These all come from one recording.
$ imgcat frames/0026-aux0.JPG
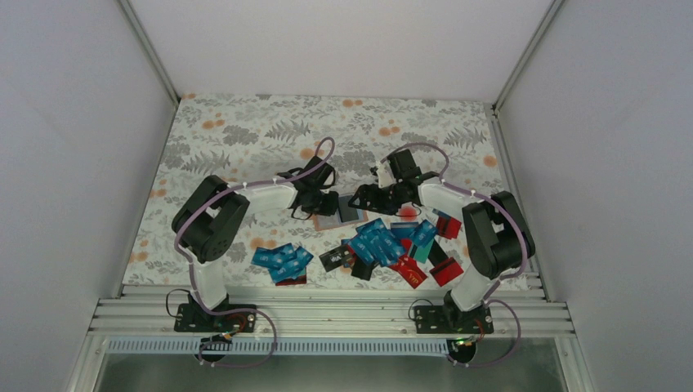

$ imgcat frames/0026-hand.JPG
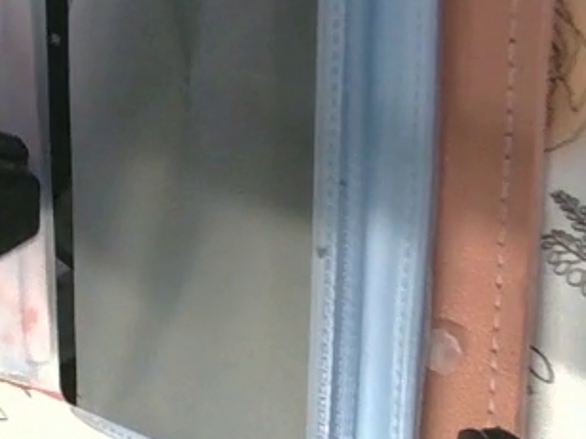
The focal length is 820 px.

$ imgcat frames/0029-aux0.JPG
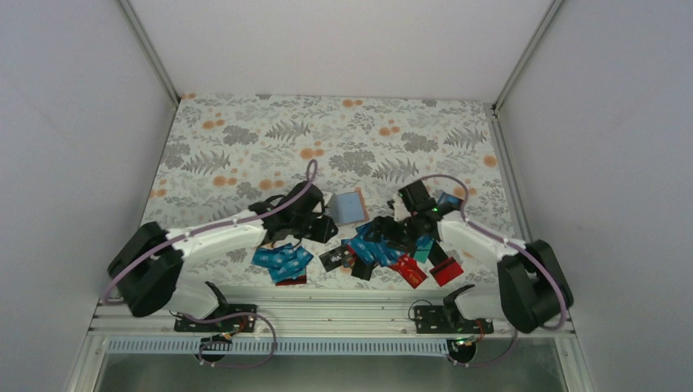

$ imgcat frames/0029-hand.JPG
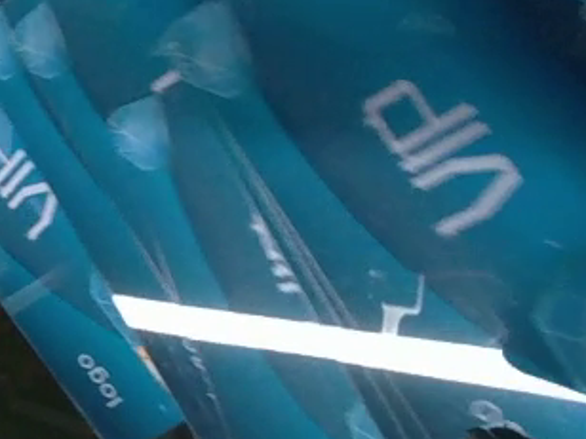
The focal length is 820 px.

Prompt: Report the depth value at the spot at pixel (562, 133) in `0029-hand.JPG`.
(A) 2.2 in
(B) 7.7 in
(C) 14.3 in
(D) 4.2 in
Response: (D)

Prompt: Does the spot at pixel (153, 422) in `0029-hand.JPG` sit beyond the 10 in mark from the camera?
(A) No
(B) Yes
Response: (A)

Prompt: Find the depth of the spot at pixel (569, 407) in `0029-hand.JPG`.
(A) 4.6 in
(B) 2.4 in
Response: (A)

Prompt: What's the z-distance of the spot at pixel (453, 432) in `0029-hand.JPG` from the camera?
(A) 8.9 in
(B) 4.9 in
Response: (B)

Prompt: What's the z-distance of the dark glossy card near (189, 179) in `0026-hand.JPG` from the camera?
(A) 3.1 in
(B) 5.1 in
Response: (B)

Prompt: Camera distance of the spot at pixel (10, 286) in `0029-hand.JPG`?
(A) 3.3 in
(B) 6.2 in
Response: (B)

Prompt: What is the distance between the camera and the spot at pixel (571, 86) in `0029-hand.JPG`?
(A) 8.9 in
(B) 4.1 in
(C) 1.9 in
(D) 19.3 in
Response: (B)

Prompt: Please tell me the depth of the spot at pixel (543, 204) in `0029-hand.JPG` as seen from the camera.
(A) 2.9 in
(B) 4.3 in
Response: (B)

